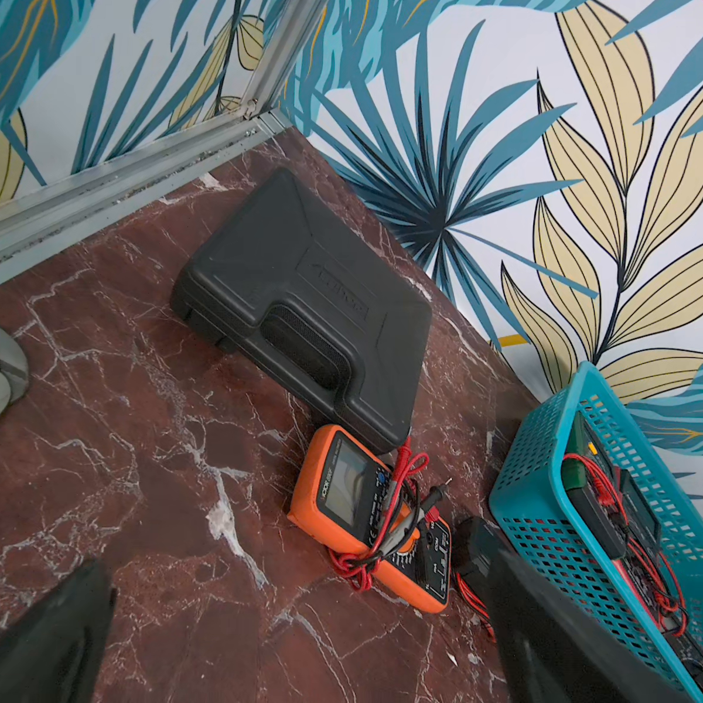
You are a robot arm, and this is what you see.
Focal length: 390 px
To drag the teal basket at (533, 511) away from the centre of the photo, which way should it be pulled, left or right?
right
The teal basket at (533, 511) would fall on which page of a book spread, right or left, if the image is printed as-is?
right
